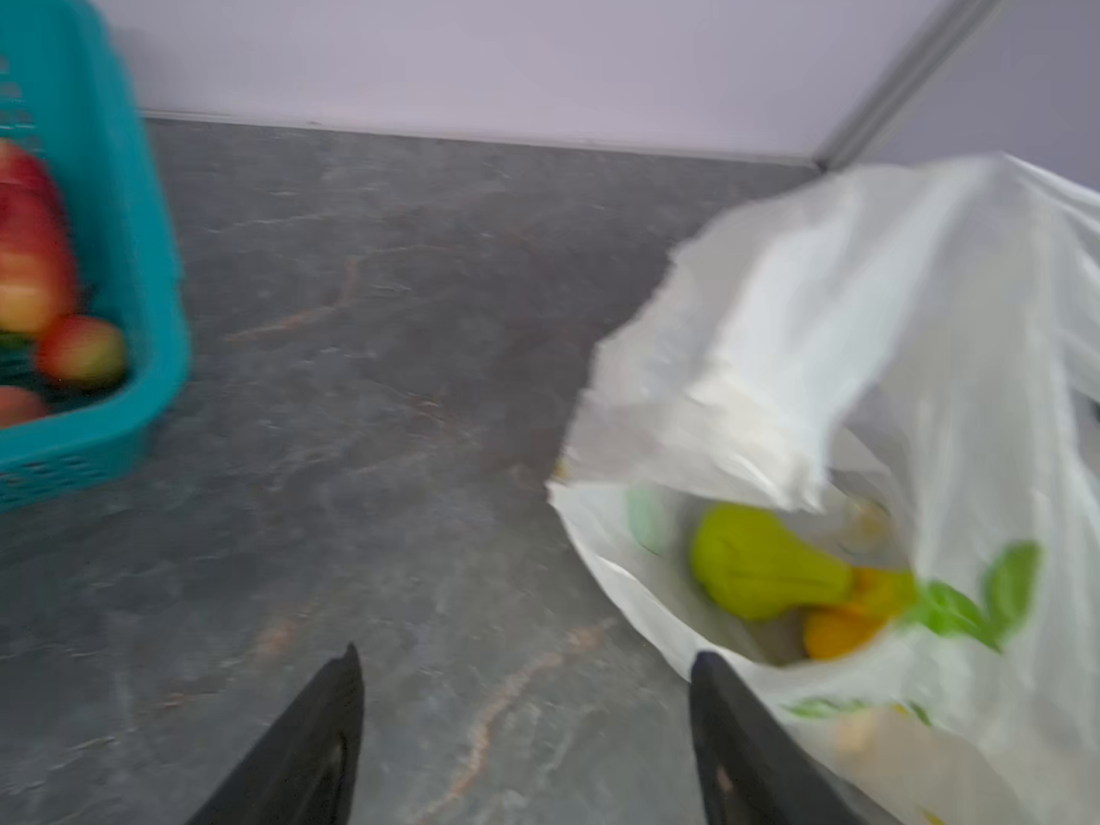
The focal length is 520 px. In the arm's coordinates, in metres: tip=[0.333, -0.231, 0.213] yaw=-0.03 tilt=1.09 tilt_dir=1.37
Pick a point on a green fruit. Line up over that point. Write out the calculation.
Green fruit: at (755, 566)
Where the gripper would land: (383, 743)
Error right in the image ≈ 0.194 m
Error up in the image ≈ 0.079 m
Image right, in the arm's axes = (cos(yaw), sin(yaw)) = (cos(-0.03), sin(-0.03)) = (1.000, -0.030)
Image up, in the arm's axes = (-sin(yaw), cos(yaw)) = (0.030, 1.000)
Move = error right × image right + error up × image up = 0.194 × (1.000, -0.030) + 0.079 × (0.030, 1.000) = (0.196, 0.073) m
Goal = tip + move = (0.333, -0.231) + (0.196, 0.073) = (0.529, -0.158) m
Distance to move = √(0.196² + 0.073²) = 0.209 m
Lined up before moving (within 0.02 m)? 0.209 ≥ 0.02, so no
